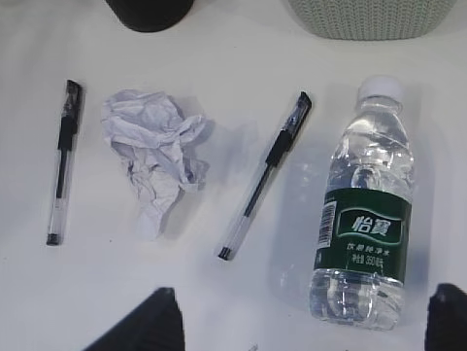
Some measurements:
[request] Is the horizontal gap from the bottle at (367, 232) to the right edge bigger than half the image width?
[reply] No.
[request] Panning a tight window horizontally from the paper ball at (153, 155) toward the bottle at (367, 232): is that a pan to the right or left?
[reply] Right.
[request] If you read the image row by row starting at the top edge, which of the bottle at (367, 232) or the paper ball at (153, 155) comes up first?
[reply] The paper ball.
[request] Shifting the gripper to the camera's left: is that moving closer to the paper ball at (153, 155)?
[reply] Yes.
